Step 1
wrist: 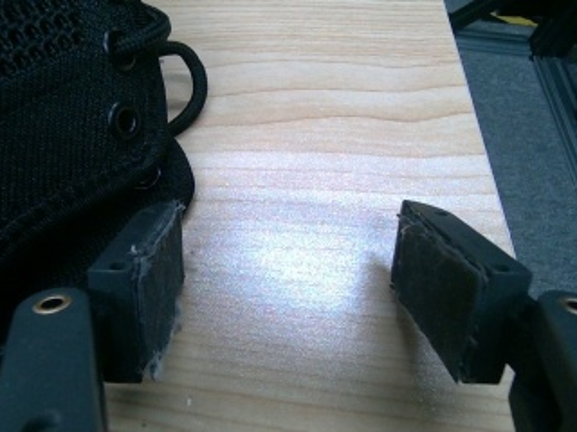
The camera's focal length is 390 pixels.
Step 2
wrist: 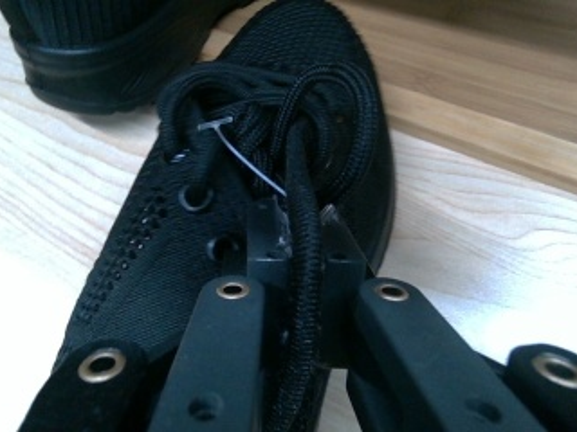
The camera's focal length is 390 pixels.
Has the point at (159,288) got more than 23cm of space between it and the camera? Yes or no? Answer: No
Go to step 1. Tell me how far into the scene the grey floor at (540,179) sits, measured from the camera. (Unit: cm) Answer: 83.2cm
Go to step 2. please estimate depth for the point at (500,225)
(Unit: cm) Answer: 18.4cm
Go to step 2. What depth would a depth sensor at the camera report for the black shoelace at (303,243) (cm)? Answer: 8.4cm
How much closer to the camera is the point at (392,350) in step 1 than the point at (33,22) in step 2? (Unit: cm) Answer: 6.8cm
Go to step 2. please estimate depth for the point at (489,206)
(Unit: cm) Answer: 18.9cm
